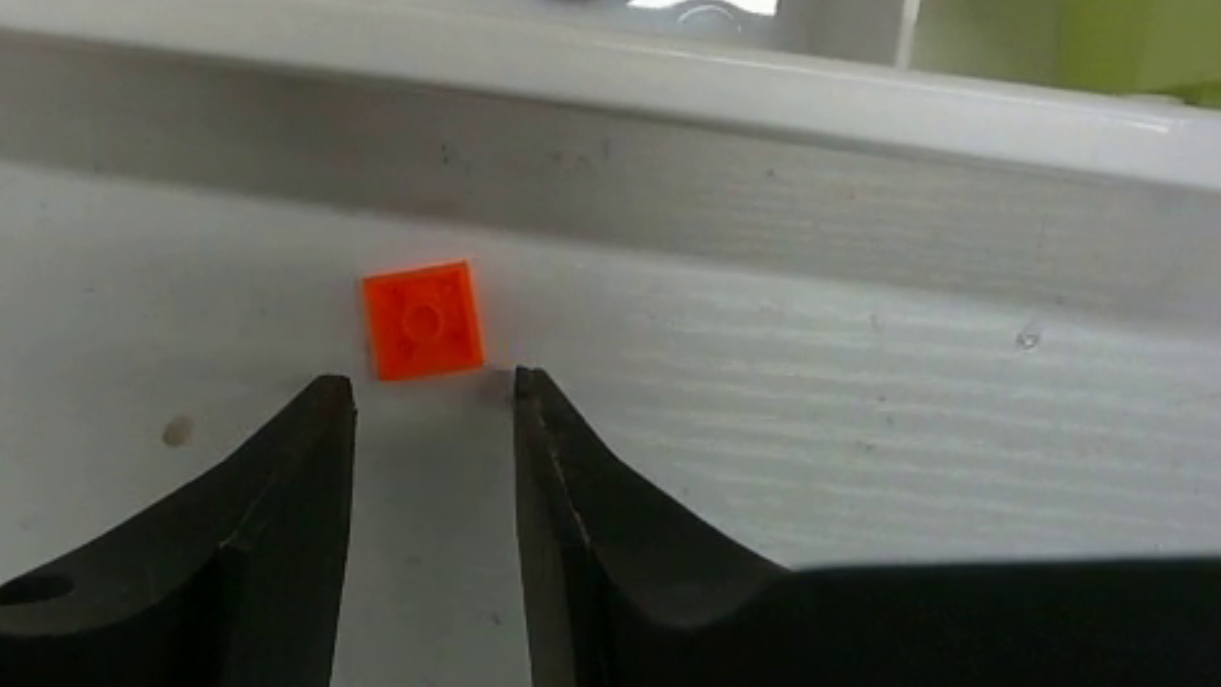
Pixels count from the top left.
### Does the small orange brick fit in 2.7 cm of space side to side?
Yes.

